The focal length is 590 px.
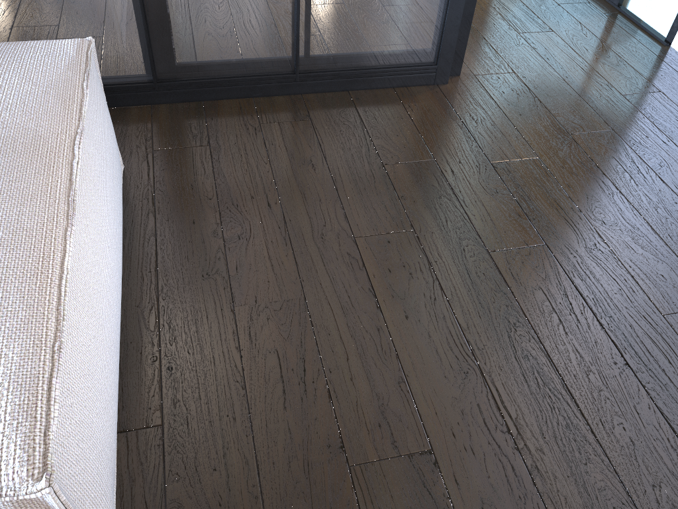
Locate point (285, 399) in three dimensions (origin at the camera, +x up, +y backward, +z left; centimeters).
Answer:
(-26, -107, 10)

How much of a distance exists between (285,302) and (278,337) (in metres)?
0.09

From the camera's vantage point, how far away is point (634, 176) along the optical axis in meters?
1.63

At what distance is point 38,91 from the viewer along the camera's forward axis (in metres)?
1.08

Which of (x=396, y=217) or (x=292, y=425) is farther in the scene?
(x=396, y=217)

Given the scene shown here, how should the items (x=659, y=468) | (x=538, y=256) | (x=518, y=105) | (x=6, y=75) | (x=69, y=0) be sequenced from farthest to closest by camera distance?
(x=518, y=105), (x=69, y=0), (x=538, y=256), (x=6, y=75), (x=659, y=468)

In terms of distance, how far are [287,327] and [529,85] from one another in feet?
4.18

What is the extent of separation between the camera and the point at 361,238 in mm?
1385

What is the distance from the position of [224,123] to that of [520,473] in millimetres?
1203

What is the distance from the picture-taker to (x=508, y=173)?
63.1 inches

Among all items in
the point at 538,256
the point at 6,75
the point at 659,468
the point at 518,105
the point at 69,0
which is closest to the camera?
the point at 659,468

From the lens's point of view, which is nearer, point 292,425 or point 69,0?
point 292,425

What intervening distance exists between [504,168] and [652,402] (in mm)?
737

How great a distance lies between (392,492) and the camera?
0.97 m

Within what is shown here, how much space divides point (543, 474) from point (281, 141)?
107 centimetres

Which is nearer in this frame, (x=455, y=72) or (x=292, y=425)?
(x=292, y=425)

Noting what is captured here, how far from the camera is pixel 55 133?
1005 mm

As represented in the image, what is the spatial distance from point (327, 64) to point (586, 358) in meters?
1.13

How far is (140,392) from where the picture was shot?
1.07 m

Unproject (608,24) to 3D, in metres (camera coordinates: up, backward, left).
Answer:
(0.93, -2.34, -1.07)

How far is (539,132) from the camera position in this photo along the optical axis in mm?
1753

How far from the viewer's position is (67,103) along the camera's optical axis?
107 centimetres

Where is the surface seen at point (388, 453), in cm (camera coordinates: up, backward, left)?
(-34, -101, -9)
